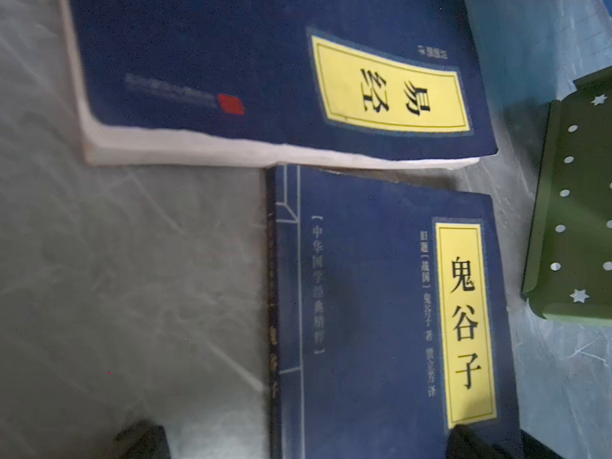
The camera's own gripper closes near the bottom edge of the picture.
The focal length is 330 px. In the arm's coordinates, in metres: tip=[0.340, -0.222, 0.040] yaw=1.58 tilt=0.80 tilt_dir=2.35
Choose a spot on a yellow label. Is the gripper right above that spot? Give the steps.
Yellow label: at (377, 93)
Going straight down, the gripper lands at: (265, 419)
Offset right in the image ≈ 0.046 m
Offset up in the image ≈ 0.118 m
Image right, in the arm's axes = (cos(yaw), sin(yaw)) = (cos(1.58), sin(1.58)) = (-0.009, 1.000)
Image up, in the arm's axes = (-sin(yaw), cos(yaw)) = (-1.000, -0.009)
Move = offset right × image right + offset up × image up = 0.046 × (-0.009, 1.000) + 0.118 × (-1.000, -0.009) = (-0.118, 0.045) m
Goal = tip + move = (0.340, -0.222) + (-0.118, 0.045) = (0.222, -0.177) m
Distance to move = √((-0.118)² + 0.045²) = 0.126 m
Lined up (within 0.02 m)? 0.126 ≥ 0.02, so no
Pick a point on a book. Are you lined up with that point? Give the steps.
Book: at (261, 69)
Going straight down, the gripper lands at: (265, 419)
Offset right in the image ≈ -0.010 m
Offset up in the image ≈ 0.106 m
Image right, in the arm's axes = (cos(yaw), sin(yaw)) = (cos(1.58), sin(1.58)) = (-0.009, 1.000)
Image up, in the arm's axes = (-sin(yaw), cos(yaw)) = (-1.000, -0.009)
Move = offset right × image right + offset up × image up = -0.010 × (-0.009, 1.000) + 0.106 × (-1.000, -0.009) = (-0.106, -0.011) m
Goal = tip + move = (0.340, -0.222) + (-0.106, -0.011) = (0.234, -0.233) m
Distance to move = √((-0.106)² + (-0.011)²) = 0.107 m
Lined up (within 0.02 m)? 0.107 ≥ 0.02, so no
